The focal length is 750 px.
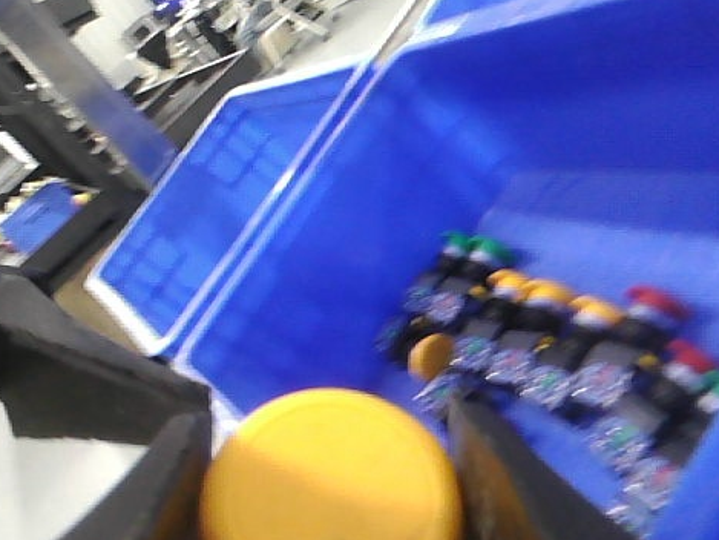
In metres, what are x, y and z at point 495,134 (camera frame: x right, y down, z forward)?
(0.115, -0.115, 0.647)

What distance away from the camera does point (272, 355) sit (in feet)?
1.96

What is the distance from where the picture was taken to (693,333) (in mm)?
458

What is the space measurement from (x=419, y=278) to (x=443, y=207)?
0.221 feet

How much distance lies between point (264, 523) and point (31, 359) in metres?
0.15

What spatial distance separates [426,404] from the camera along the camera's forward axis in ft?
1.78

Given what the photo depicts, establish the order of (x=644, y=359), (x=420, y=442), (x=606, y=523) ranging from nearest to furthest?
(x=606, y=523)
(x=420, y=442)
(x=644, y=359)

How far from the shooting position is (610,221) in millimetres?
566

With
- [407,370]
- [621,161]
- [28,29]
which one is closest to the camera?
[621,161]

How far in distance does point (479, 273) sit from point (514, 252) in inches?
1.77

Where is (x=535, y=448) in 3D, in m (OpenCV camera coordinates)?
(0.112, 0.114, 0.494)

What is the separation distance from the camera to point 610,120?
0.53 meters

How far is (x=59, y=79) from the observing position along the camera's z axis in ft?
3.03

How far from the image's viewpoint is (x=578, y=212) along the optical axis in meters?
0.60

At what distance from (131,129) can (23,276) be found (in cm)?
77.0

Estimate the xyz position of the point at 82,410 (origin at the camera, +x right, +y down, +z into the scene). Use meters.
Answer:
(-0.085, 0.043, 0.229)

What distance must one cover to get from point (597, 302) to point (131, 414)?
344 millimetres

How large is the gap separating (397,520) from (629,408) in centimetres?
35.3

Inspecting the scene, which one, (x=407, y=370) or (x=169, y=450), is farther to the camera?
(x=407, y=370)

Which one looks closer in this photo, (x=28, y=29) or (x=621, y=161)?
(x=621, y=161)

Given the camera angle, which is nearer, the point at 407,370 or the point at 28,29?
the point at 407,370

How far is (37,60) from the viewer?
913 mm

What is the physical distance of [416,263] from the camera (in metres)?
0.65
